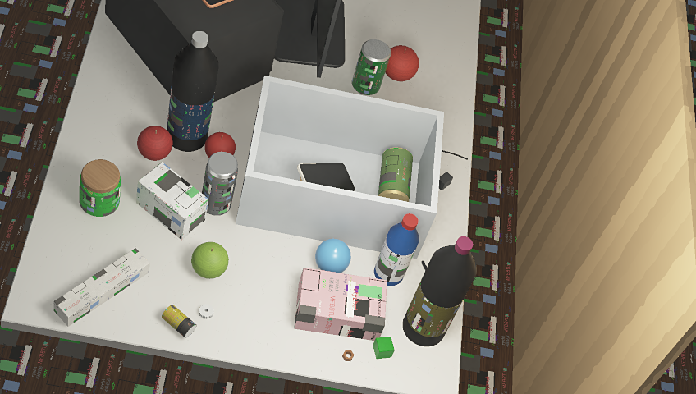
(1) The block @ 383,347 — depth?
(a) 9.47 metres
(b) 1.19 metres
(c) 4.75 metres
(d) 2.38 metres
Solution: d
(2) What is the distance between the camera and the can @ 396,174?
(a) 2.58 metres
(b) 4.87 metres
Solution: a
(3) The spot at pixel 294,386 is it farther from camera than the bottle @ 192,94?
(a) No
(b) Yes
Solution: b
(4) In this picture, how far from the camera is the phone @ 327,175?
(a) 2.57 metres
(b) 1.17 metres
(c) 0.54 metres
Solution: a
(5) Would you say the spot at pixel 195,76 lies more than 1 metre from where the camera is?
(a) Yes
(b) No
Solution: a
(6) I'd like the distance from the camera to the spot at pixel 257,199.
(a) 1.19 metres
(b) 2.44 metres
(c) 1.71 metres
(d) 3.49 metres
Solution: b
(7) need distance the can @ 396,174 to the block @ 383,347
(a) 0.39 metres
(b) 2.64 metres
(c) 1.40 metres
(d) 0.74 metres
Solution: a
